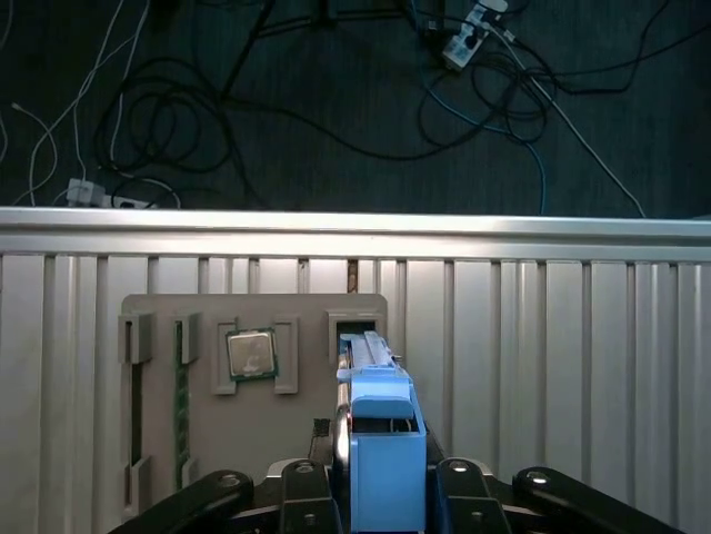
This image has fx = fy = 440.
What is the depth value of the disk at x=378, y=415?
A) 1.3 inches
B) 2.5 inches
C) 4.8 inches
C) 4.8 inches
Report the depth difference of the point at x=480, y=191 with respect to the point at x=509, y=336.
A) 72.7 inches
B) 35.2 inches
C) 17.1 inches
B) 35.2 inches
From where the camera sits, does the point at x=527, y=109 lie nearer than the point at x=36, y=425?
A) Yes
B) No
B) No
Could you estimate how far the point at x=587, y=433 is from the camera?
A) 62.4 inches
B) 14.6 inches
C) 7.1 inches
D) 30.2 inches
B) 14.6 inches
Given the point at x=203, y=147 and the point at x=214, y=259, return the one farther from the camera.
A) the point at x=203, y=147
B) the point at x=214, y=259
A) the point at x=203, y=147
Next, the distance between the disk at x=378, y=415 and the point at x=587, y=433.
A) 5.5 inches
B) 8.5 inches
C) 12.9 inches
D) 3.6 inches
C) 12.9 inches
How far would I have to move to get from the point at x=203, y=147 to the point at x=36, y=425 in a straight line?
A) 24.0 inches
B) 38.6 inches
B) 38.6 inches
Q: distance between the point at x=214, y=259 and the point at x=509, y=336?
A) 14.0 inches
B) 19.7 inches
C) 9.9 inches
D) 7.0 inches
C) 9.9 inches
